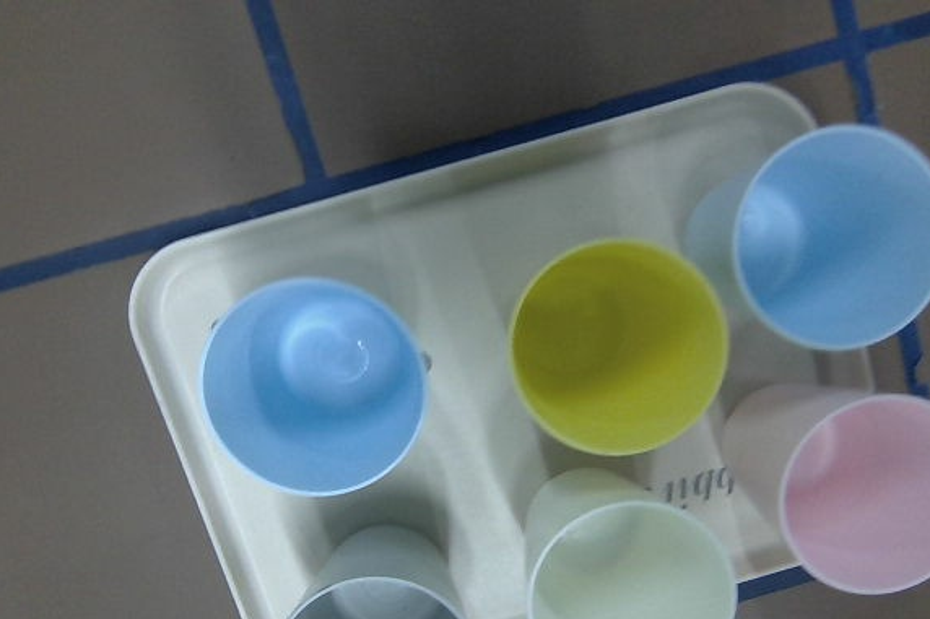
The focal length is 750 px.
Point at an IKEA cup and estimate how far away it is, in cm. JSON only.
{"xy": [869, 480], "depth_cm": 29.2}
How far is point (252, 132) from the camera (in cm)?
30.0
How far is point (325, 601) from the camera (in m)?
0.32
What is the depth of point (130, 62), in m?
0.29
